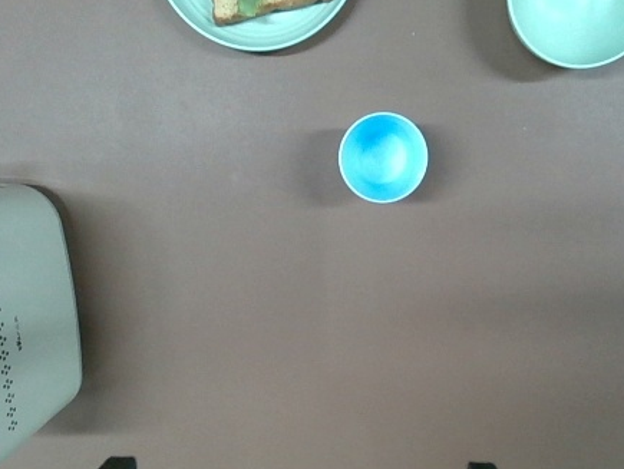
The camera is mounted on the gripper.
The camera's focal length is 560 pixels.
Depth to point (508, 56), please. A rough figure will do. Spell it out.
Answer:
Fifty-four centimetres.
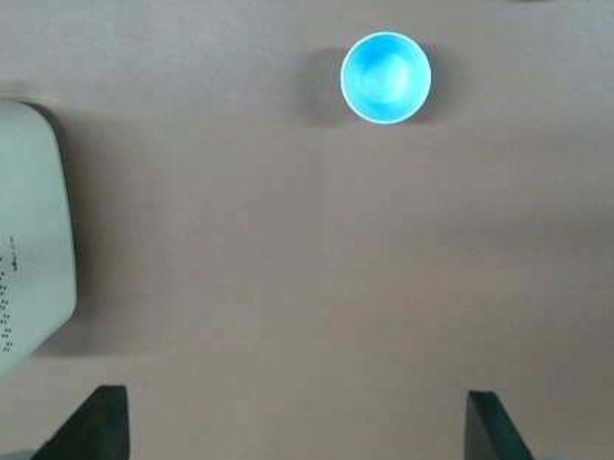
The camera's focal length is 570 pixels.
Depth to point (391, 304), please. A rough figure will do. Spell it out.
Answer:
Sixty-two centimetres.
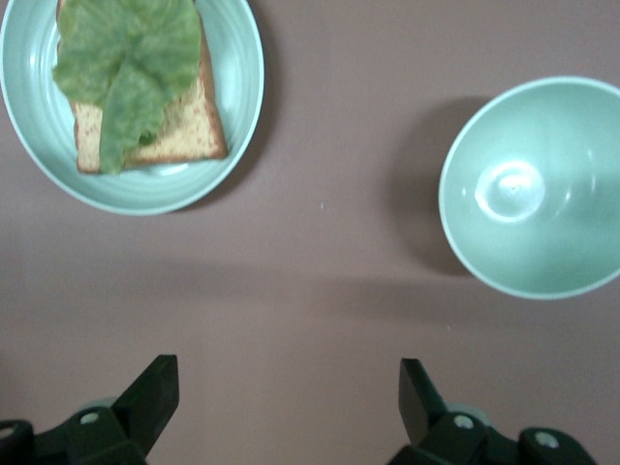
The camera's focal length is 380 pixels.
Depth to point (567, 261), please. A rough figure will do. Spell it out.
Answer:
Twenty-five centimetres.
